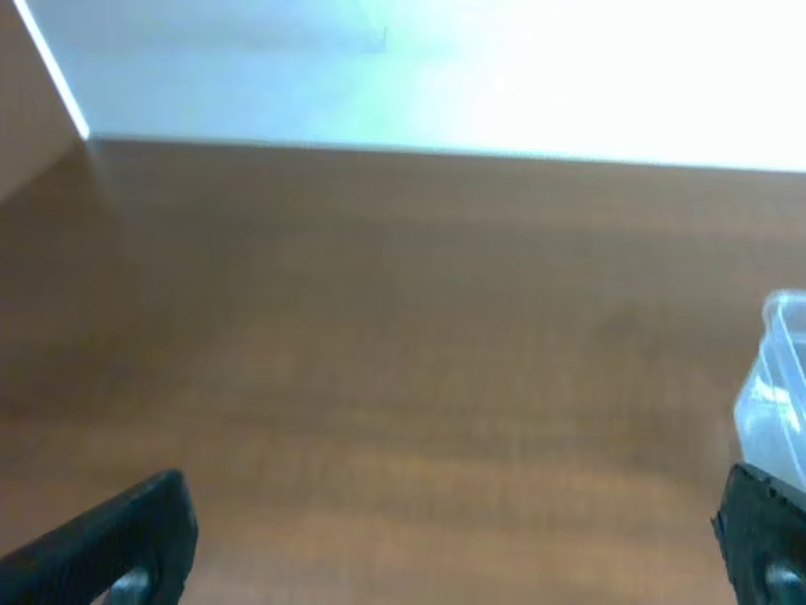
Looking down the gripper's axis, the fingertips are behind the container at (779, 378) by 185 mm.
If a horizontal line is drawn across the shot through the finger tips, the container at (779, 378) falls above it.
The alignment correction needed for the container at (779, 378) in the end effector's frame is 179 mm to the right and 100 mm down.
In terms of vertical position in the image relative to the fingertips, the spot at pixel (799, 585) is further down.
